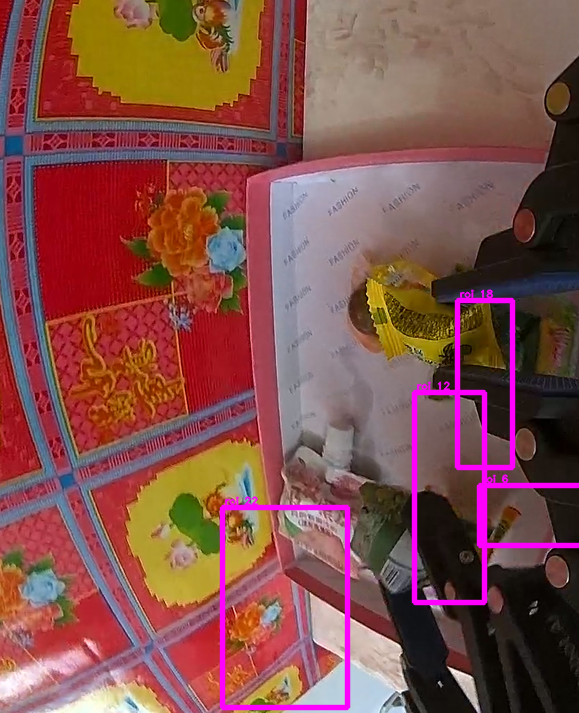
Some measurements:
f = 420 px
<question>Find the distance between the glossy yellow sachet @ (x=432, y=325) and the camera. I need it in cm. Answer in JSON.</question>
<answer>{"value_cm": 12.0}</answer>
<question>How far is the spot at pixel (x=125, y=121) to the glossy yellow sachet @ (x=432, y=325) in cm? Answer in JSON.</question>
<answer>{"value_cm": 15.2}</answer>
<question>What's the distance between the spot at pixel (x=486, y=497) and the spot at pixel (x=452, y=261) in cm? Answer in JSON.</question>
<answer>{"value_cm": 11.9}</answer>
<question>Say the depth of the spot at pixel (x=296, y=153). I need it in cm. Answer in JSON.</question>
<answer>{"value_cm": 22.6}</answer>
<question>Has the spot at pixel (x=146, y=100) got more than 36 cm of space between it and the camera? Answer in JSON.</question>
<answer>{"value": false}</answer>
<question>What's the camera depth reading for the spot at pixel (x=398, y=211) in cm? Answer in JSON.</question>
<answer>{"value_cm": 18.2}</answer>
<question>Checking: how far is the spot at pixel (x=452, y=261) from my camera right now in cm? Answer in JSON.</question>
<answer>{"value_cm": 17.0}</answer>
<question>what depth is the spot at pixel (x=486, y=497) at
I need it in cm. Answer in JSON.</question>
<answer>{"value_cm": 18.8}</answer>
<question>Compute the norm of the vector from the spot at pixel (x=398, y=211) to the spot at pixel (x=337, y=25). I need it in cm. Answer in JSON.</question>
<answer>{"value_cm": 11.5}</answer>
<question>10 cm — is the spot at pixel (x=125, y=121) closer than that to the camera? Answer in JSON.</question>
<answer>{"value": false}</answer>
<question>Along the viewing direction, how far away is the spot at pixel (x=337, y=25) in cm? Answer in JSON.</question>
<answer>{"value_cm": 17.2}</answer>
